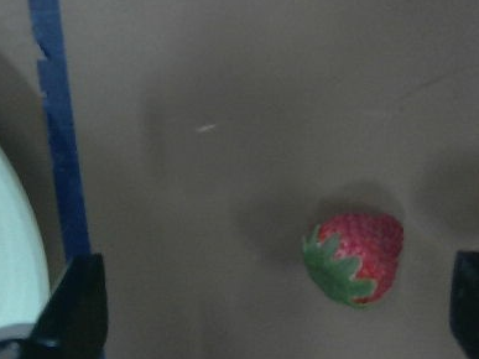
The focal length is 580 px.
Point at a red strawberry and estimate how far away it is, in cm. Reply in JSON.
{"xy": [350, 251], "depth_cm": 19.0}
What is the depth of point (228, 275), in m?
0.219
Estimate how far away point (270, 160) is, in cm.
20.4
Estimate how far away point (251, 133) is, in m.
0.201
